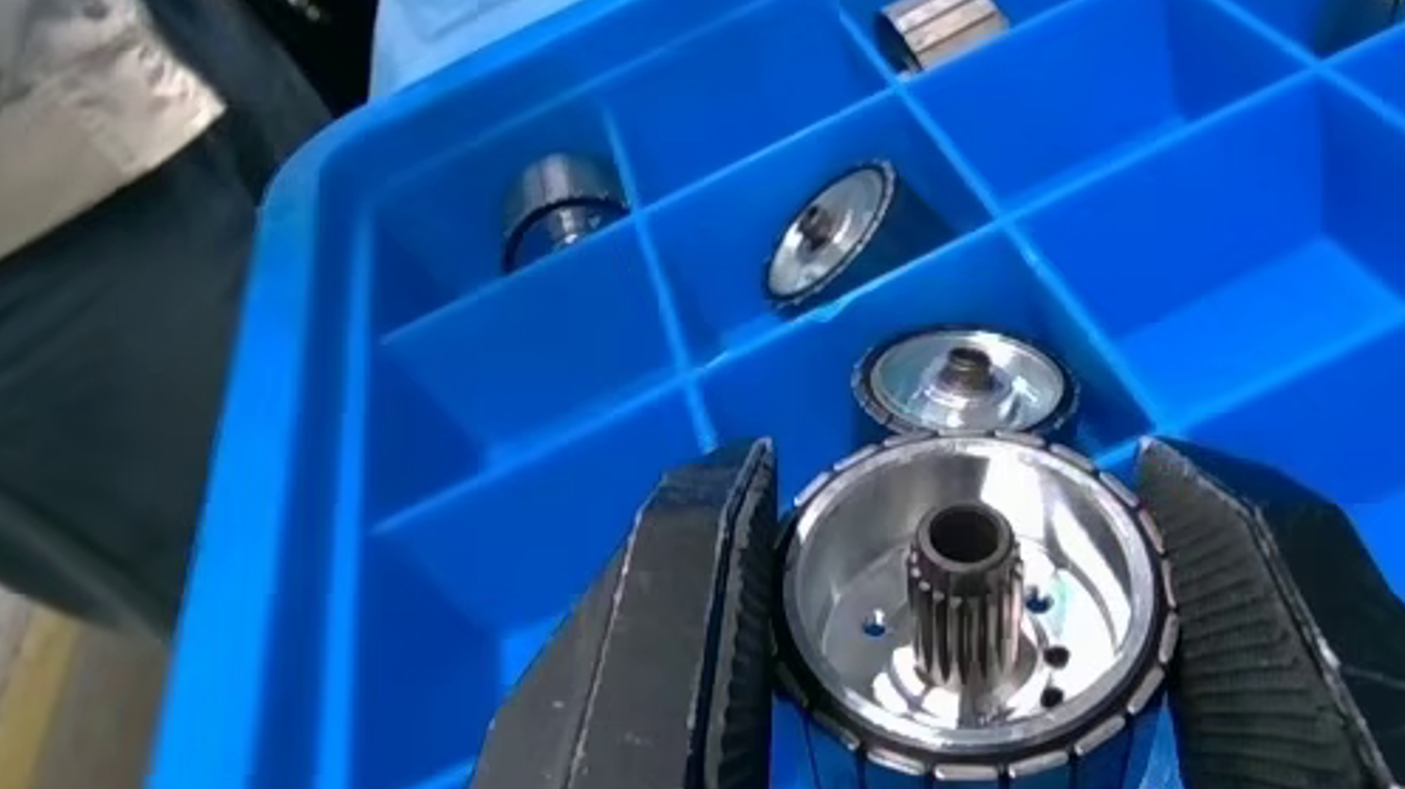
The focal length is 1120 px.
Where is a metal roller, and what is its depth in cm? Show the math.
Position in the image: (973, 606)
Edge pixels: (781, 658), (1168, 658)
Apparent span = 1168 − 781 = 387 px
Real span ≈ 3.0 cm
Distance from the camera = focal length × real span / apparent span = 1120 × 3.0 / 387 = 8.7 cm
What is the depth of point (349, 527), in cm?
15.9
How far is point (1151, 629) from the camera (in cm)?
8.5
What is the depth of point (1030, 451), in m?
0.096
